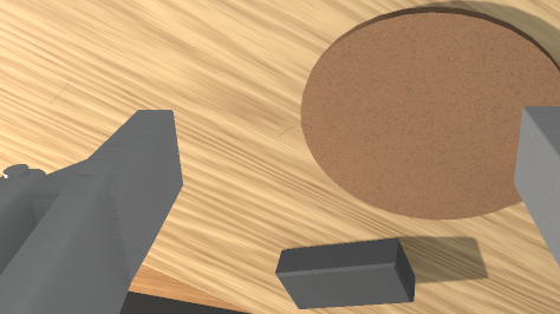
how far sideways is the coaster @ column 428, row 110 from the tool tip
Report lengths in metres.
0.030 metres right.
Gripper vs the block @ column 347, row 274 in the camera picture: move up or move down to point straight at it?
Down.
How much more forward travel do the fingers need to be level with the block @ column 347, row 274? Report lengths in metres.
0.071 metres.
